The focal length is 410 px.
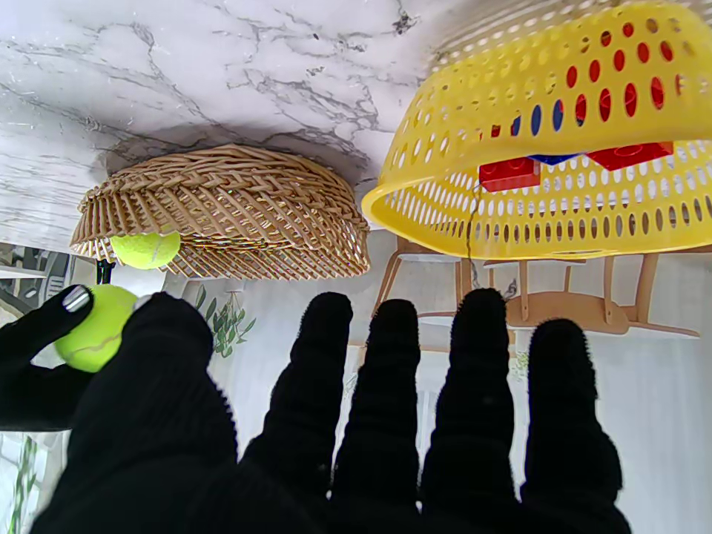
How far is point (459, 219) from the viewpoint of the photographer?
28.0 centimetres

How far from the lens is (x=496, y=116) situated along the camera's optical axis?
14.8 centimetres

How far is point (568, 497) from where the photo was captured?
0.293ft

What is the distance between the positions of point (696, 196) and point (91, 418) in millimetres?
279

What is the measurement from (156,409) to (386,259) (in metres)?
0.746

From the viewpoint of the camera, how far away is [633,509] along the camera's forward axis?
0.509 m

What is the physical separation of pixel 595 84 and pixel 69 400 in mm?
350

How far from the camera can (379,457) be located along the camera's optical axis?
104 millimetres

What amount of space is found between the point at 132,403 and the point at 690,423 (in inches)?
27.78

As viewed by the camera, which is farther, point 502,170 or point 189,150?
point 189,150

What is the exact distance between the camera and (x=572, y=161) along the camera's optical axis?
25.7 cm

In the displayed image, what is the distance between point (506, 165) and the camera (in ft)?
0.779

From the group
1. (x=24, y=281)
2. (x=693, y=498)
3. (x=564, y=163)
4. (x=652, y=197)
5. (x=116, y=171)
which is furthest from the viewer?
(x=24, y=281)

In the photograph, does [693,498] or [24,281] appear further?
[24,281]

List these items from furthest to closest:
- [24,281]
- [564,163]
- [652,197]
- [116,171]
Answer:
[24,281], [116,171], [564,163], [652,197]

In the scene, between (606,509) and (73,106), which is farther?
(73,106)

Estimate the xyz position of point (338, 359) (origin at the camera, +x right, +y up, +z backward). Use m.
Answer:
(-0.005, -0.029, -0.128)

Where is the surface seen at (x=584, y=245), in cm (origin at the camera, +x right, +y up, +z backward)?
(14.8, 1.4, -26.0)

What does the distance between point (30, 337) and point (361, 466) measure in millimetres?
259

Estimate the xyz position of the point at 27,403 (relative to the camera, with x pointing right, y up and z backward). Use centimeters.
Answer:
(-21.8, -9.1, -26.8)

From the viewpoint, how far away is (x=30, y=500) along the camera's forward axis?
1553 millimetres

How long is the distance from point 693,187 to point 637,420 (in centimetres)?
47.0

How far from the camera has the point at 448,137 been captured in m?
0.158
